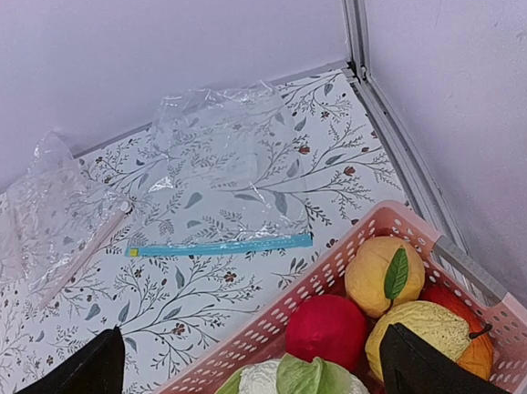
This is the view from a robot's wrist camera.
how far the red fruit at 325,328 from gripper fingers
In inches, please. Reply in plain English. Measured at the fingertips, my distance to the red fruit at 325,328 is 6.2 inches.
